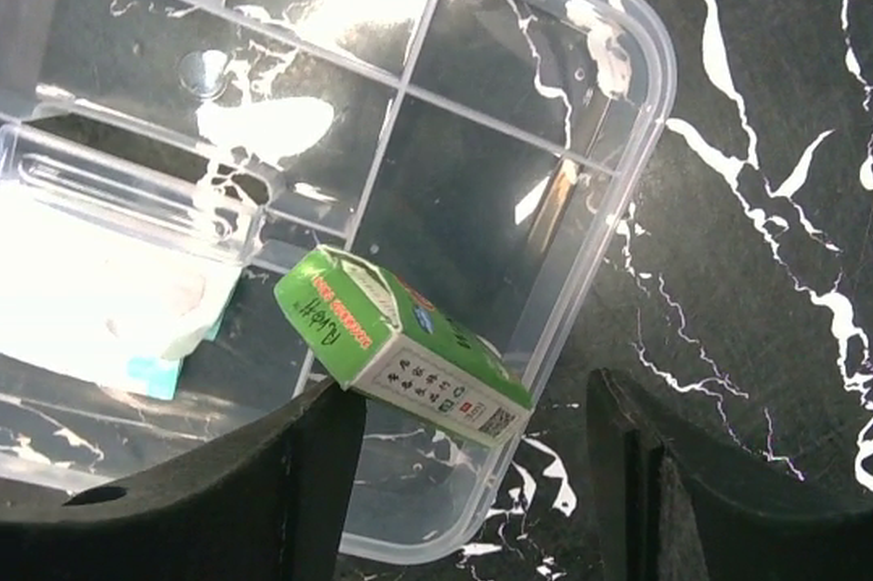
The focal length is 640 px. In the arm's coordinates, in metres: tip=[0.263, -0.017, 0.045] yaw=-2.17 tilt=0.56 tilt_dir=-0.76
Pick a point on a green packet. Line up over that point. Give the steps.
Green packet: pixel (384, 342)
Going straight down, the gripper lands at: (475, 380)
Error right in the picture ≈ -0.019 m
Error up in the picture ≈ 0.021 m
Picture right, in the arm's axes = (cos(yaw), sin(yaw)) = (cos(-2.17), sin(-2.17)) = (-0.564, -0.826)
Picture up, in the arm's axes = (-sin(yaw), cos(yaw)) = (0.826, -0.564)
Move = error right * picture right + error up * picture up = -0.019 * (-0.564, -0.826) + 0.021 * (0.826, -0.564) = (0.028, 0.004) m
Goal = tip + move = (0.263, -0.017) + (0.028, 0.004) = (0.291, -0.013) m
Length of the move = sqrt(0.028^2 + 0.004^2) = 0.028 m
Already lined up (within 0.02 m)? 0.028 >= 0.02, so no
